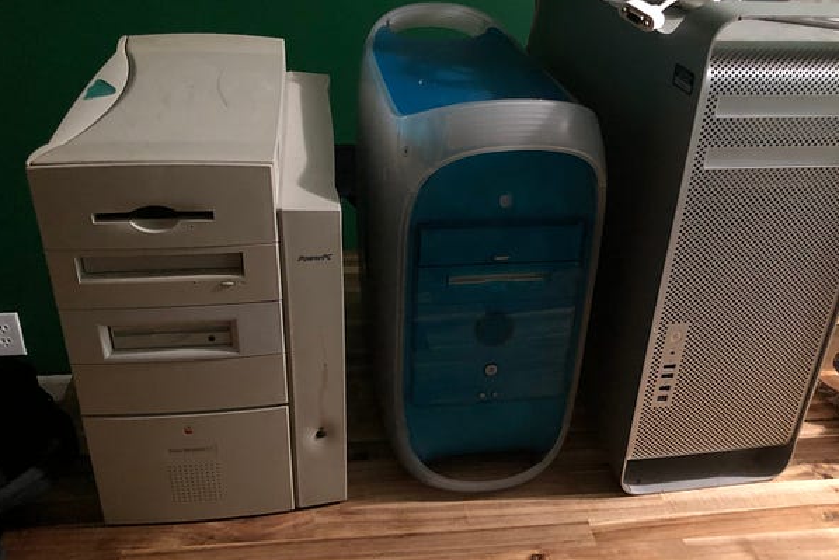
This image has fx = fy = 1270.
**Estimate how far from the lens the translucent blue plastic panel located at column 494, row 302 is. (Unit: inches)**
I'd estimate 49.1in.

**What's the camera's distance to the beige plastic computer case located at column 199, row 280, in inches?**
Roughly 45.0in from the viewpoint.

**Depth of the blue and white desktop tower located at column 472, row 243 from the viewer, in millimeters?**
1206mm or so.

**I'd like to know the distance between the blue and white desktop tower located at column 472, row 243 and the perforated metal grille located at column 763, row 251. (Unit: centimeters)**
About 27.9cm.

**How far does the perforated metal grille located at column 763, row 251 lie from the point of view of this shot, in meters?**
It's roughly 1.212m from the lens.

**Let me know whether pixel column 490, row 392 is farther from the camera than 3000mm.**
No.

